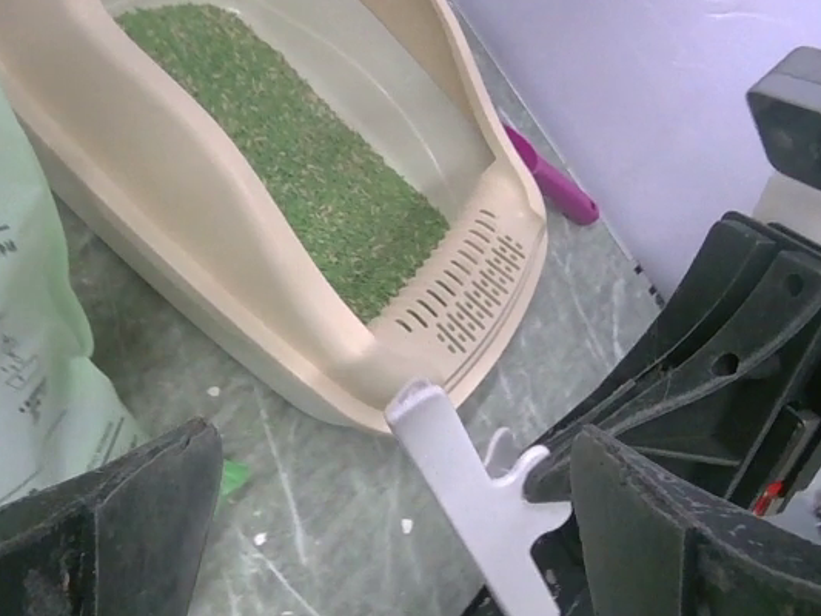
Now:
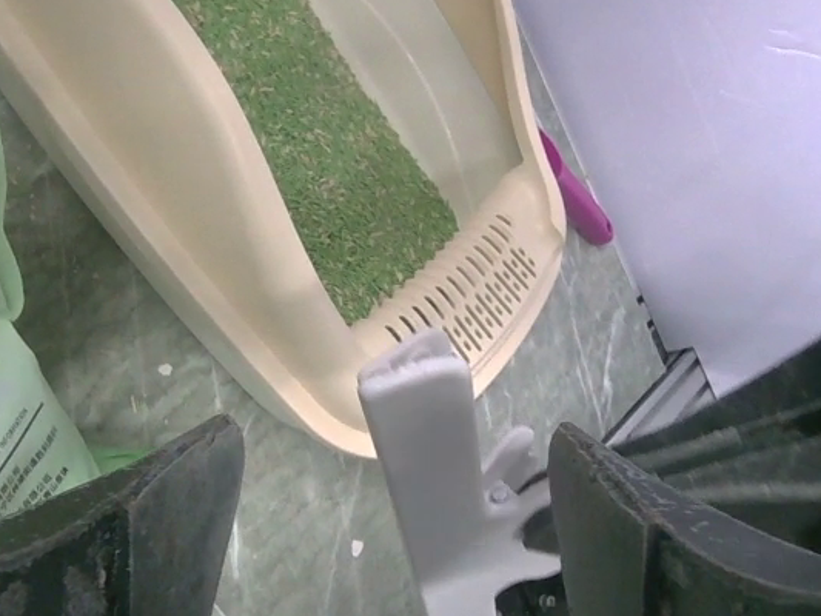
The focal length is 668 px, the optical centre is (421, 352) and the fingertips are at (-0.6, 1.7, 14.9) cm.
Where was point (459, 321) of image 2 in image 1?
[461, 306]
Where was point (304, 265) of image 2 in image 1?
[317, 277]
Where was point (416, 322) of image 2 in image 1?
[422, 312]
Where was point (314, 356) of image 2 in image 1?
[343, 358]
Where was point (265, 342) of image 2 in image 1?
[300, 352]
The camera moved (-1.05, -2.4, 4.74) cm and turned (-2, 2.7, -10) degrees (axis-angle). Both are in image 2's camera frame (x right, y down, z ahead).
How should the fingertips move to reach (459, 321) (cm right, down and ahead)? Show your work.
Same point in image 1: (461, 306)
Lens distortion: small
Without the rotation = (461, 306) rotated by (2, -2.7, 10) degrees = (439, 288)
Shift in y = 288 - 321 = -33 px
Pixels from centre = 288 - 352 = -64 px
Depth = (focal length × move down - pixels from centre × move ahead) / shift = (668 × (-2.4) - (-64) × 4.74) / (-33) = (-1603.2 - (-303.36)) / (-33) = -1299.84 / (-33) = 39.4 cm
Right of the camera = (x - centre x) × depth / focal length = (459 - 421) × 39.4 / 668 = 2.2 cm
Down from the camera = (y - centre y) × depth / focal length = (321 - 352) × 39.4 / 668 = -1.8 cm
Offset = (right, down, depth) - fingertips = (2.2, -1.8, 39.4) - (-0.6, 1.7, 14.9) = (2.8, -3.5, 24.5) cm
Is that point where the fingertips would close? no
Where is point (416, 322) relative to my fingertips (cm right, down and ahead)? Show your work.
Same point in image 1: (422, 312)
Lens distortion: small
Without the rotation = (422, 312) rotated by (2, -2.7, 10) degrees = (400, 287)
Shift in y = 287 - 322 = -35 px
Pixels from centre = 287 - 352 = -65 px
Depth = (focal length × move down - pixels from centre × move ahead) / shift = (668 × (-2.4) - (-65) × 4.74) / (-35) = (-1603.2 - (-308.1)) / (-35) = -1295.1 / (-35) = 37.0 cm
Right of the camera = (x - centre x) × depth / focal length = (416 - 421) × 37.0 / 668 = -0.3 cm
Down from the camera = (y - centre y) × depth / focal length = (322 - 352) × 37.0 / 668 = -1.7 cm
Offset = (right, down, depth) - fingertips = (-0.3, -1.7, 37.0) - (-0.6, 1.7, 14.9) = (0.3, -3.4, 22.1) cm
Is that point where the fingertips would close? no
